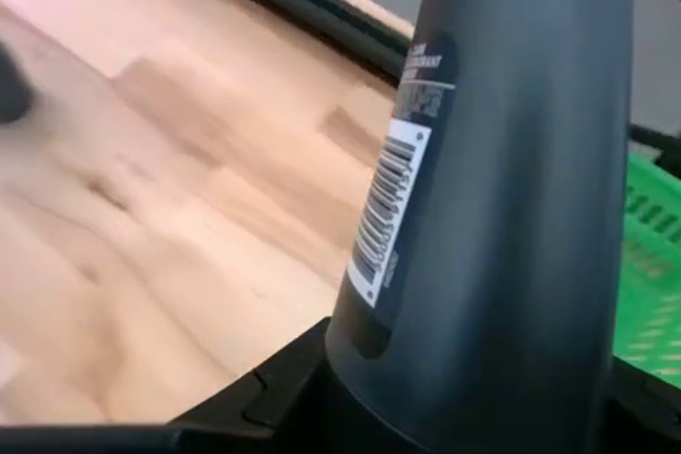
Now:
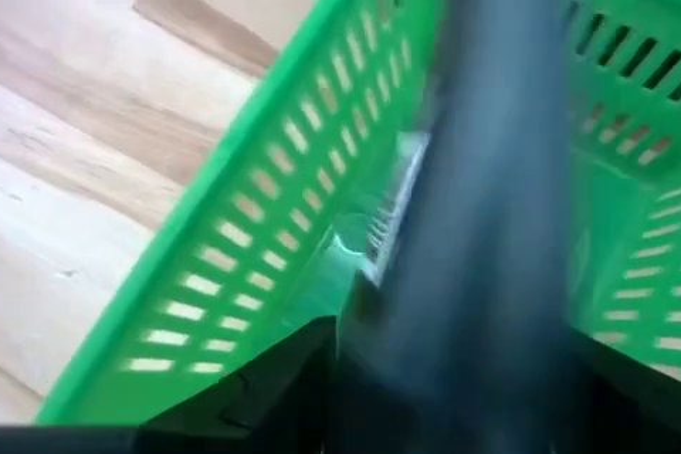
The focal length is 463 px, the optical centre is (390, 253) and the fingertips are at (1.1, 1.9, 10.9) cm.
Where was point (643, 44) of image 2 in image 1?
[656, 209]
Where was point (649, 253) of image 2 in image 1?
[649, 334]
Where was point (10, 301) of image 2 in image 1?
[219, 310]
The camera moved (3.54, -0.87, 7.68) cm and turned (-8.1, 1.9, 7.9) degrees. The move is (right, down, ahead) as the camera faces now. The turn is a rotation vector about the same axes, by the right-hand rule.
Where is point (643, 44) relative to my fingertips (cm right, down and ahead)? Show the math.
In image 1: (656, 209)
Lens distortion: small
Corrected for the turn = (656, 209) rotated by (8.1, -1.9, -7.9) degrees = (630, 107)
Shift in y = 107 − 44 = 63 px
Pixels from centre = 107 − 253 = -146 px
Depth = (focal length × move down − pixels from centre × move ahead) ÷ shift = (463 × (-0.87) − (-146) × 7.68) ÷ 63 = (-402.81 − (-1121.28)) ÷ 63 = 718.47 ÷ 63 = 11.4 cm
Right of the camera = (x − centre x) × depth ÷ focal length = (643 − 390) × 11.4 ÷ 463 = 6.2 cm
Down from the camera = (y − centre y) × depth ÷ focal length = (44 − 253) × 11.4 ÷ 463 = -5.1 cm
From the fingertips = (right, down, depth) − fingertips = (6.2, -5.1, 11.4) − (1.1, 1.9, 10.9) = (5.1, -7.0, 0.5) cm
Between the fingers? no
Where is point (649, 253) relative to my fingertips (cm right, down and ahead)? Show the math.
In image 1: (649, 334)
Lens distortion: small
Corrected for the turn = (649, 334) rotated by (8.1, -1.9, -7.9) degrees = (631, 233)
Shift in y = 233 − 253 = -20 px
Pixels from centre = 233 − 253 = -20 px
Depth = (focal length × move down − pixels from centre × move ahead) ÷ shift = (463 × (-0.87) − (-20) × 7.68) ÷ (-20) = (-402.81 − (-153.6)) ÷ (-20) = -249.21 ÷ (-20) = 12.5 cm
Right of the camera = (x − centre x) × depth ÷ focal length = (649 − 390) × 12.5 ÷ 463 = 7.0 cm
Down from the camera = (y − centre y) × depth ÷ focal length = (253 − 253) × 12.5 ÷ 463 = 0.0 cm
From the fingertips = (right, down, depth) − fingertips = (7.0, 0.0, 12.5) − (1.1, 1.9, 10.9) = (5.9, -1.9, 1.6) cm
Between the fingers? no
